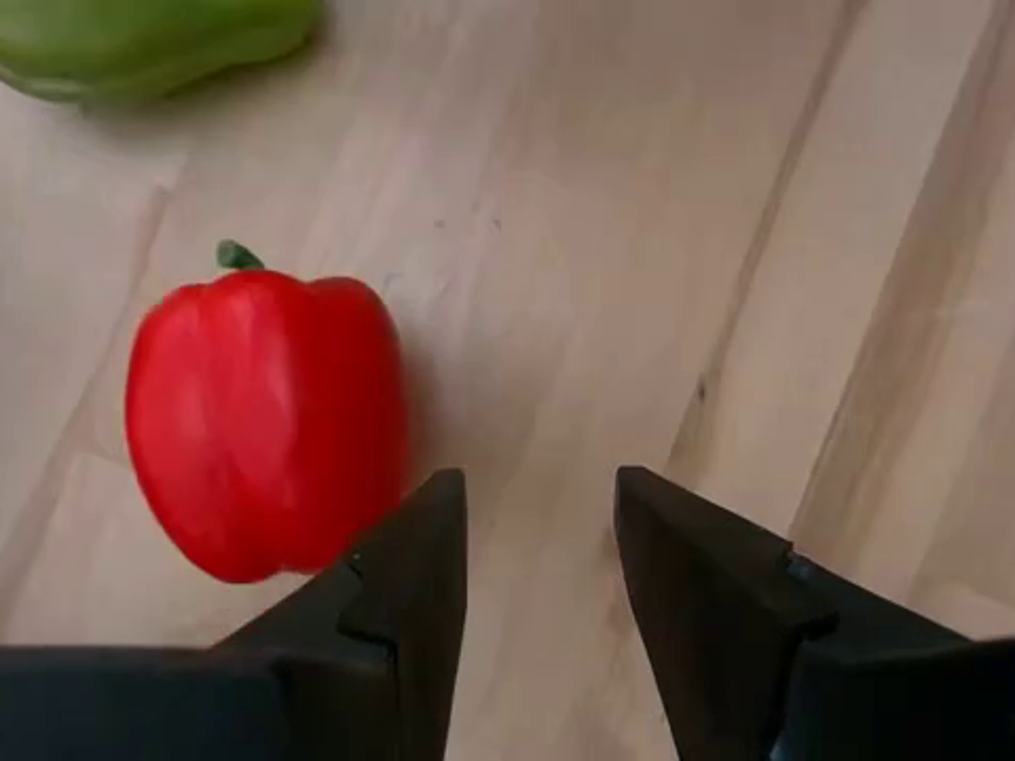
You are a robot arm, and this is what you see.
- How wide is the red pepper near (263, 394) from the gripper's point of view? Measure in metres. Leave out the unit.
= 0.068
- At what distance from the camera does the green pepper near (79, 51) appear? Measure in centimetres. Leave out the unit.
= 18.6
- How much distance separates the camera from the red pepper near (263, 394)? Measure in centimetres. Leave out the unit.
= 16.0
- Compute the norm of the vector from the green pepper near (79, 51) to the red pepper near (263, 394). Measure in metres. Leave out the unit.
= 0.114
